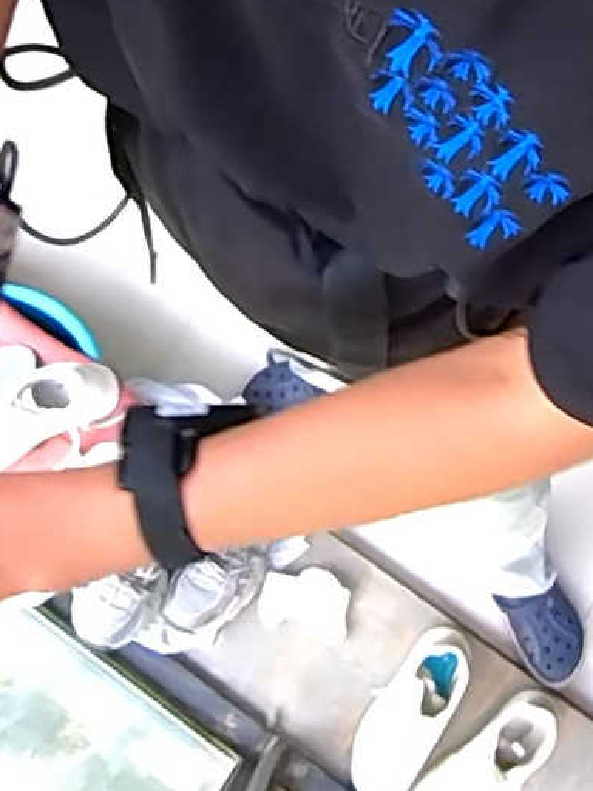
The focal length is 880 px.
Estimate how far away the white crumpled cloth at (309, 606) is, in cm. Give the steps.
Edges: (256, 606), (350, 606)
Physical size ≈ 14.1 cm
Size in the image = 350 - 256 = 94 px
Distance from the camera = focal length · physical size / size in the image = 880 · 14.1 / 94 = 132.0 cm
